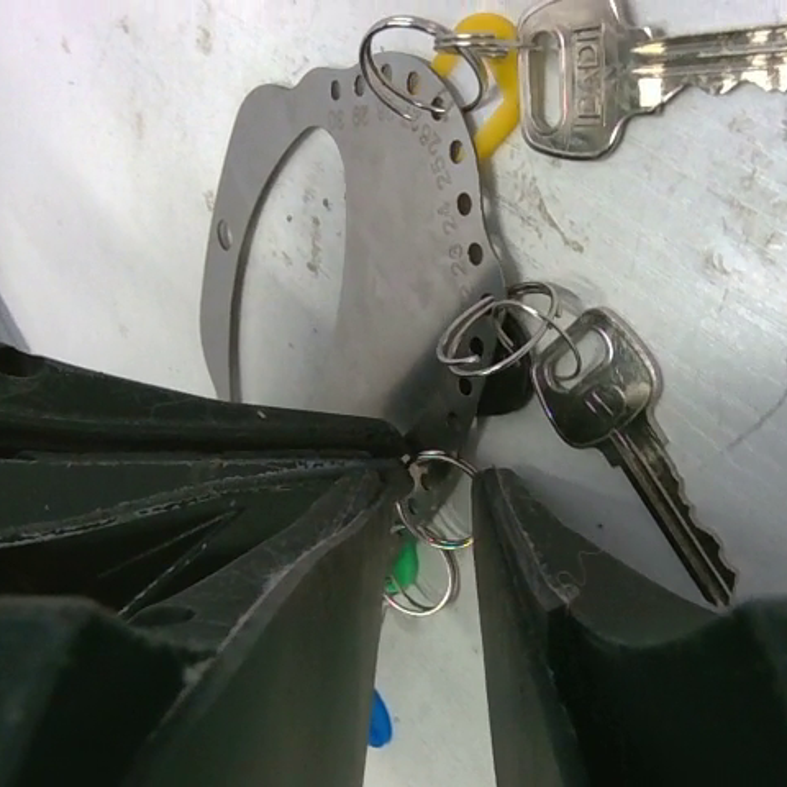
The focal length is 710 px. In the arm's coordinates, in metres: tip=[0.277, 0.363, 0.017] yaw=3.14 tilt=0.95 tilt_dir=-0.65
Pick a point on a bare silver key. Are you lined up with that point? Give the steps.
Bare silver key: pixel (622, 66)
Going straight down, the gripper lands at: (471, 463)
Error right in the picture ≈ 0.032 m
Error up in the picture ≈ 0.079 m
Picture right, in the arm's axes = (cos(yaw), sin(yaw)) = (cos(3.14), sin(3.14)) = (-1.000, 0.002)
Picture up, in the arm's axes = (-sin(yaw), cos(yaw)) = (-0.002, -1.000)
Move = error right × picture right + error up × picture up = 0.032 × (-1.000, 0.002) + 0.079 × (-0.002, -1.000) = (-0.032, -0.079) m
Target = tip + move = (0.277, 0.363) + (-0.032, -0.079) = (0.245, 0.284) m
Length of the move = √((-0.032)² + (-0.079)²) = 0.085 m
Lined up (within 0.02 m)? 0.085 ≥ 0.02, so no
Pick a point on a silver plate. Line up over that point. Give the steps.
Silver plate: pixel (413, 220)
Going straight down, the gripper lands at: (471, 463)
Error right in the picture ≈ -0.016 m
Error up in the picture ≈ 0.051 m
Picture right, in the arm's axes = (cos(yaw), sin(yaw)) = (cos(3.14), sin(3.14)) = (-1.000, 0.002)
Picture up, in the arm's axes = (-sin(yaw), cos(yaw)) = (-0.002, -1.000)
Move = error right × picture right + error up × picture up = -0.016 × (-1.000, 0.002) + 0.051 × (-0.002, -1.000) = (0.016, -0.051) m
Target = tip + move = (0.277, 0.363) + (0.016, -0.051) = (0.293, 0.312) m
Length of the move = √(0.016² + (-0.051)²) = 0.053 m
Lined up to begin with (within 0.02 m)? 0.053 ≥ 0.02, so no
